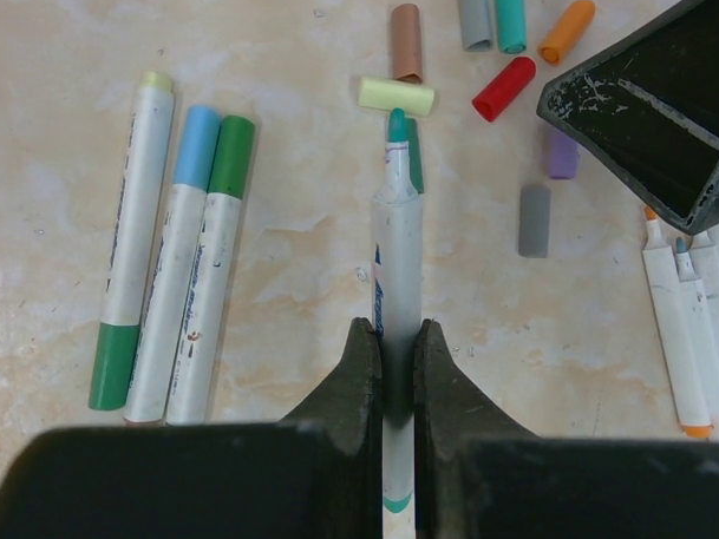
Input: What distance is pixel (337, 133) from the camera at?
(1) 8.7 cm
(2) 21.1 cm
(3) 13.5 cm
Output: (2)
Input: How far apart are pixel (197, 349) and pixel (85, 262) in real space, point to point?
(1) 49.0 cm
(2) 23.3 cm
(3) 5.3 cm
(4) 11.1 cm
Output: (3)
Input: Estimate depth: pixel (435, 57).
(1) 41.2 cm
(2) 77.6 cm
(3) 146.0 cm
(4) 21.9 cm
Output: (4)
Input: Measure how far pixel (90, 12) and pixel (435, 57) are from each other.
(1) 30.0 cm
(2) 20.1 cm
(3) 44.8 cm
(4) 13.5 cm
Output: (4)
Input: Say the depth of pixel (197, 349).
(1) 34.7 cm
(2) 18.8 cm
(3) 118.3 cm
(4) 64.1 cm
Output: (2)
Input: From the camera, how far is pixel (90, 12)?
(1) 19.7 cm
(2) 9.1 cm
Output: (1)
